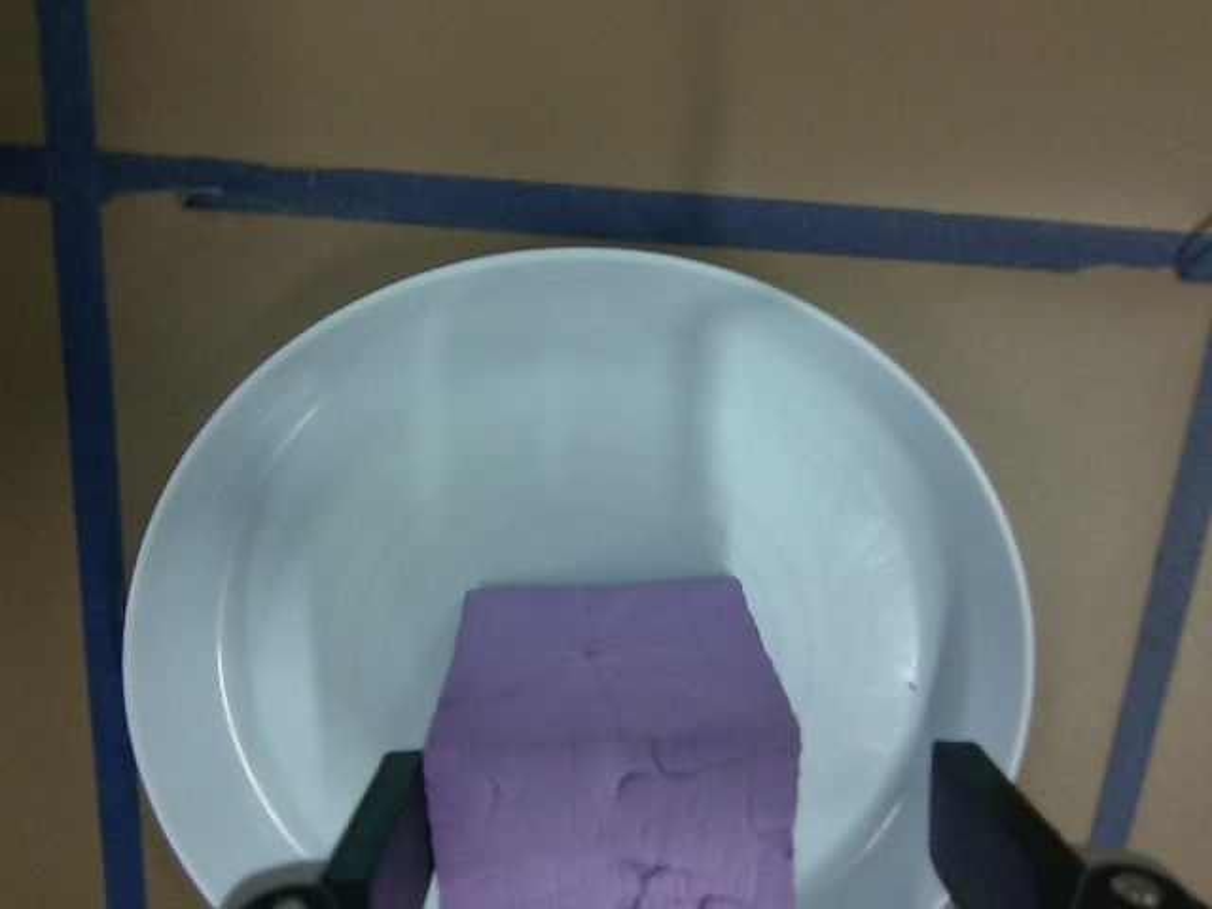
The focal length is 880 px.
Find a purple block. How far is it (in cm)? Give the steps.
Position in the image: (612, 748)
Opposite edges: (427, 743), (798, 743)
Size in pixels = 798 - 427 = 371 px
Actual size: about 6.1 cm
Distance from the camera = focal length * actual size / size in pixels = 880 * 6.1 / 371 = 14.5 cm
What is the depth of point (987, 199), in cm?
18.7
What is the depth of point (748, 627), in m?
0.179
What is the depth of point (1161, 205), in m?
0.188
